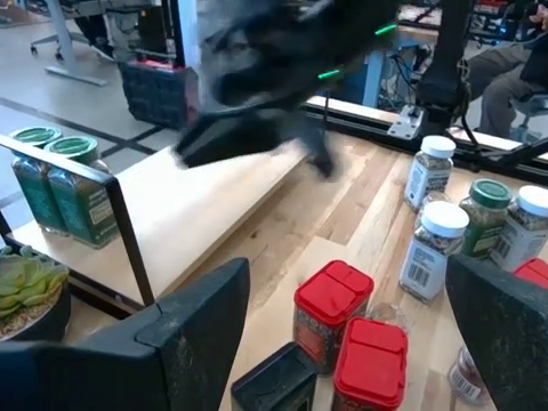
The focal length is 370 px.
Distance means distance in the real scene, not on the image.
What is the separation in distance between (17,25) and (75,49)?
1439 millimetres

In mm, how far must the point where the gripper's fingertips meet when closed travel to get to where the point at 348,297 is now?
209

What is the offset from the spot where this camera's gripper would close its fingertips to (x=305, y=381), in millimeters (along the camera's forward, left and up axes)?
(139, -1, -99)

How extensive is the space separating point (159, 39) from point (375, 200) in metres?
3.842

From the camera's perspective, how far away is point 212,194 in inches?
19.37

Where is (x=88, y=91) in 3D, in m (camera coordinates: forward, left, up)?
(3.525, 1.673, 1.032)

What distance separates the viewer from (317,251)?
1.540 feet

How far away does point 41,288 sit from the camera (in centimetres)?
32.4

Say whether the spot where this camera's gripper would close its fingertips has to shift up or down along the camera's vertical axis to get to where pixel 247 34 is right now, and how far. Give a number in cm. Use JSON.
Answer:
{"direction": "up", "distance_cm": 13.0}

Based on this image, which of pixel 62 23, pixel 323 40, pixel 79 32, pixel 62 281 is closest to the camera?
pixel 323 40

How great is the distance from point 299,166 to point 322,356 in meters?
0.325

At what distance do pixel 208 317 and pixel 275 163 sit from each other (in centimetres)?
49.4

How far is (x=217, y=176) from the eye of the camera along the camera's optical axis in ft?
1.739

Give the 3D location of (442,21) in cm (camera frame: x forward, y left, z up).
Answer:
(54.7, -26.0, 28.5)

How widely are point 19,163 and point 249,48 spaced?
263 millimetres

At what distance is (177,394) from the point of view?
65 mm

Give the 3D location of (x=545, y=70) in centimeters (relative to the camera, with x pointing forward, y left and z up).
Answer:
(191.9, -151.5, 75.9)

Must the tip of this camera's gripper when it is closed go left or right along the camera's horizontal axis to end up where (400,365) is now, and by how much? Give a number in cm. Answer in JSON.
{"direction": "right", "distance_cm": 7.0}

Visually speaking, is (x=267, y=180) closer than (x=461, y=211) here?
No

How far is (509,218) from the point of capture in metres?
0.413

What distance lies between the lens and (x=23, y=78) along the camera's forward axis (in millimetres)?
3747

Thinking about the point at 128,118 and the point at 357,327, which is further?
the point at 128,118

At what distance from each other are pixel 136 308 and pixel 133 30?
4.086m

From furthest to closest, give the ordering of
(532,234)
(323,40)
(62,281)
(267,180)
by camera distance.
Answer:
(267,180) → (532,234) → (62,281) → (323,40)

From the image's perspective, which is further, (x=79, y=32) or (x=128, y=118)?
(x=79, y=32)

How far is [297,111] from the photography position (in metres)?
0.265

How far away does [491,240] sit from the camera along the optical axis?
0.426 meters
